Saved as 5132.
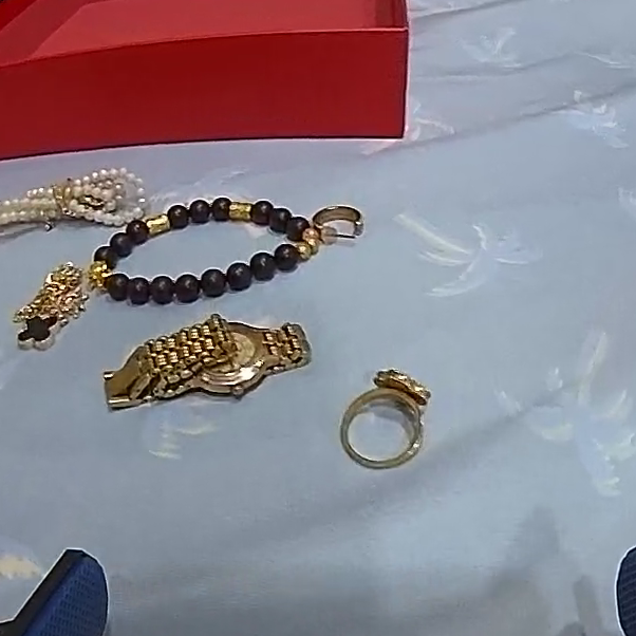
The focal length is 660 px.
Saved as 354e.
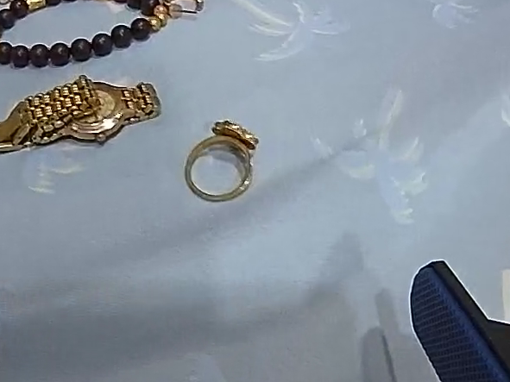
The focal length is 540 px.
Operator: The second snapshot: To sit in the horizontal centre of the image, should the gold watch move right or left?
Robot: Right.
